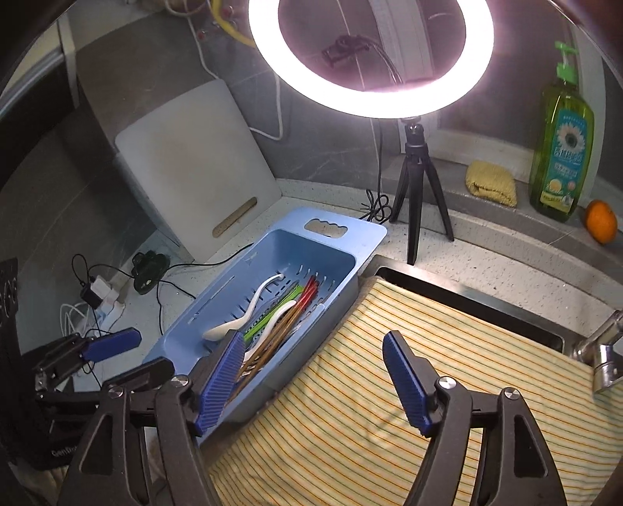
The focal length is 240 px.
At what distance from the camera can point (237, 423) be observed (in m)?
0.236

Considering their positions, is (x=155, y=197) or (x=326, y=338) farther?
(x=155, y=197)

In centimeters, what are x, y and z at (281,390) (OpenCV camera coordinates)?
(-3.8, 14.5, 26.5)

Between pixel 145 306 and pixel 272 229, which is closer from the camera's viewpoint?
pixel 272 229

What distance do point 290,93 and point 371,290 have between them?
37.8cm

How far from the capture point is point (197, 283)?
18.77 inches

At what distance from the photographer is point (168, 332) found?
0.302 m

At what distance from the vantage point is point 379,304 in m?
0.294

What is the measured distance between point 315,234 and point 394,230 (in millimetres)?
170

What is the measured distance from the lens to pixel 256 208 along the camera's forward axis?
1.869ft

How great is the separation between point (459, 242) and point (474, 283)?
0.088m

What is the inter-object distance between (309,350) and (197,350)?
19.6cm

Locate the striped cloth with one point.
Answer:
(461,347)

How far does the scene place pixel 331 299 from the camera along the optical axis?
0.851 ft

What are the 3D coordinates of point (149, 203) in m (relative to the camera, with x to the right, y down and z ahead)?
(-0.334, -0.137, 0.394)

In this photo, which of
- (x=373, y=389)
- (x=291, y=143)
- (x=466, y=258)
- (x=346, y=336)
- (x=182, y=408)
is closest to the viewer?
(x=182, y=408)

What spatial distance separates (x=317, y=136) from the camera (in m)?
0.413

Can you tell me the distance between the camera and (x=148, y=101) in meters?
0.311
